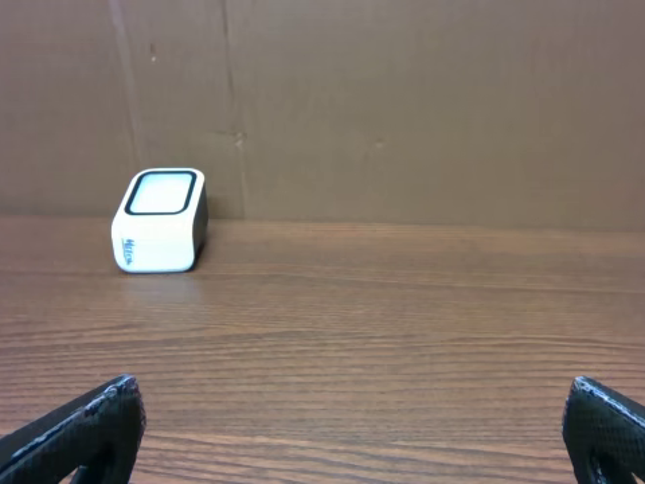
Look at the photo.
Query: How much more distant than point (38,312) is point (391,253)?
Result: 0.101 m.
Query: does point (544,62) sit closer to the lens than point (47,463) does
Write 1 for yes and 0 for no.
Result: 0
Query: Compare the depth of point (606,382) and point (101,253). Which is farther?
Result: Point (101,253).
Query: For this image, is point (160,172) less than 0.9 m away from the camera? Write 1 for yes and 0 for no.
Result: 1
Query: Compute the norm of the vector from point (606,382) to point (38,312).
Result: 0.528 m.
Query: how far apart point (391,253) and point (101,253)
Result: 0.366 m.
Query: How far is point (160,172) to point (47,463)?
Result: 0.533 m.
